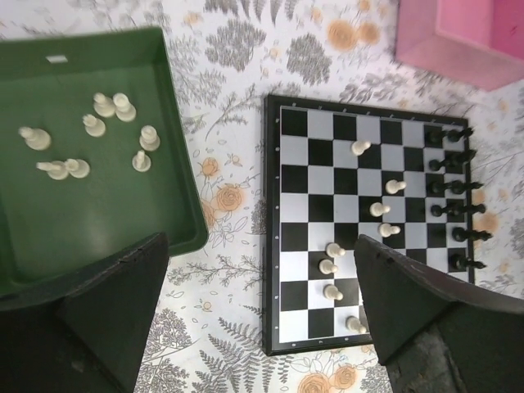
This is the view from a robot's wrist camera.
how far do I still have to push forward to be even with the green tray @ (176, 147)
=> About 17.6 cm.
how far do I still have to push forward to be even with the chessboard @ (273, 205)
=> About 13.6 cm.
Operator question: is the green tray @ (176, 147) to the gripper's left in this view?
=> Yes.
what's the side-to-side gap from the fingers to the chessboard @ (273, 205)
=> 1.2 cm right.
